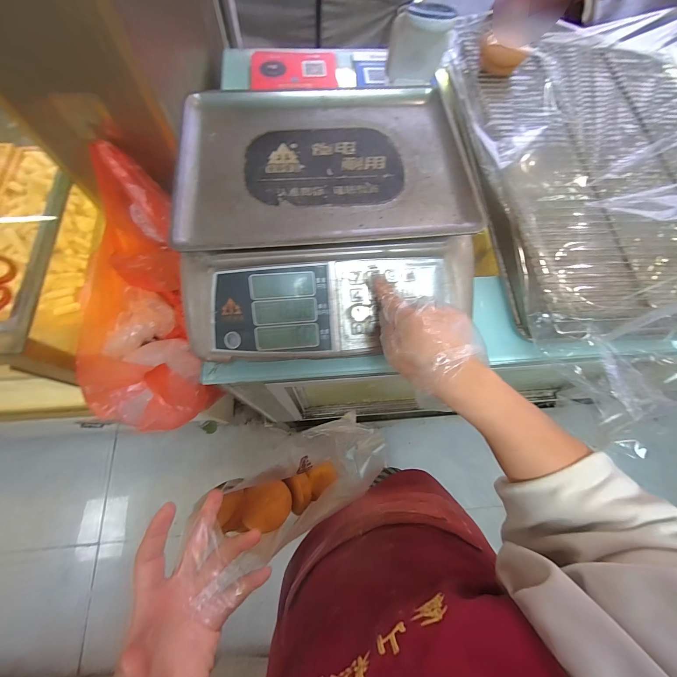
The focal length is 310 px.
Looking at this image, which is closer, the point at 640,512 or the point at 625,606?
the point at 625,606

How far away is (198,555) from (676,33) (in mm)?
789

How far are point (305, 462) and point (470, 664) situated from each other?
1.057ft

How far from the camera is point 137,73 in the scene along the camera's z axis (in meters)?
0.348

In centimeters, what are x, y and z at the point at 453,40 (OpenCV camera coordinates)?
(20.0, -51.9, 54.1)

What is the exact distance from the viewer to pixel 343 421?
49.3cm

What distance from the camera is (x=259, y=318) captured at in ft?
1.184

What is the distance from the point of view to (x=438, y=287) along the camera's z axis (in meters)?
0.367

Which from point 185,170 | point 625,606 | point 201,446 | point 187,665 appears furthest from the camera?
point 201,446

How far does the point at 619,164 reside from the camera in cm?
45.9

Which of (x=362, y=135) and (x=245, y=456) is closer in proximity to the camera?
(x=362, y=135)

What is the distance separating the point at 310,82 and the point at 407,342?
552mm

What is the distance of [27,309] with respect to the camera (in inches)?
15.87

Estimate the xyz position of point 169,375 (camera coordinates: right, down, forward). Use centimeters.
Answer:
(-24.0, 5.2, 44.2)

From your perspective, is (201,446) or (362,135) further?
(201,446)

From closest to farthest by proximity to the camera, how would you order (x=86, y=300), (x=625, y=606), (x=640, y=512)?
(x=625, y=606), (x=640, y=512), (x=86, y=300)

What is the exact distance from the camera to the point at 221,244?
0.319m

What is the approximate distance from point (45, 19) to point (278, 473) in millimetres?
648

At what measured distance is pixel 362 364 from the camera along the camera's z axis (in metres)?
0.399

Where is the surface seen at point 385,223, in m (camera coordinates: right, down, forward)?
(0.052, -0.128, 0.346)

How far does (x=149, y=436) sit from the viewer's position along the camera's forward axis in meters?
1.215

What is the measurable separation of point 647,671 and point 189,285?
1.492 ft

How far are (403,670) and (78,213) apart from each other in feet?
3.065
